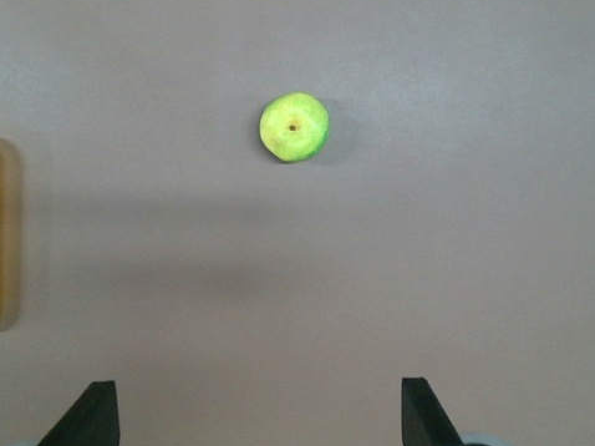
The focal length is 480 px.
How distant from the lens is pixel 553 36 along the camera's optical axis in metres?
0.58

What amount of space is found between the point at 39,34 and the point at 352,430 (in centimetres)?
66.4

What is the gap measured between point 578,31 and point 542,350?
0.41 m

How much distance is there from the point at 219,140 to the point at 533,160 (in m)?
0.40

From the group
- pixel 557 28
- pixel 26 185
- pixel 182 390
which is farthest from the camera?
pixel 182 390

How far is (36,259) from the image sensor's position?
0.64 metres

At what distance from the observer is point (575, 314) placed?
636 millimetres

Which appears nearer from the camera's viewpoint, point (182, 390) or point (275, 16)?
point (275, 16)

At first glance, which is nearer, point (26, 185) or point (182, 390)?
point (26, 185)

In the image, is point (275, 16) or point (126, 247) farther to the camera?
point (126, 247)

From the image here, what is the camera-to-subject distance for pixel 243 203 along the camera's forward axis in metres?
0.62

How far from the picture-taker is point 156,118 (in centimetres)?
60.6

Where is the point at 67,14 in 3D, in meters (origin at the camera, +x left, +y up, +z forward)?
(0.286, 0.260, 0.586)

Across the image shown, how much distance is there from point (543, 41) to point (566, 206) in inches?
8.12

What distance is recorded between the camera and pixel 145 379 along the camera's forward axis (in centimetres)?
66.4

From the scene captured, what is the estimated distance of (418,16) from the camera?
579 millimetres

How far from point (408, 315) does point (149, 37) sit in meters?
0.49

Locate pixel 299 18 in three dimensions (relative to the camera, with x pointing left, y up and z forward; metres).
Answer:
(-0.002, 0.251, 0.583)

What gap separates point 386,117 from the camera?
600 mm

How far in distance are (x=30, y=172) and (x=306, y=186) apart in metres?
0.36

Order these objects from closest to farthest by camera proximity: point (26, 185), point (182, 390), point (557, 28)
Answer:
point (557, 28) → point (26, 185) → point (182, 390)

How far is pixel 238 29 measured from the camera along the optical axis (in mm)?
586

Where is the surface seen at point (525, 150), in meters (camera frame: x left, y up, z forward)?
(-0.286, 0.091, 0.602)
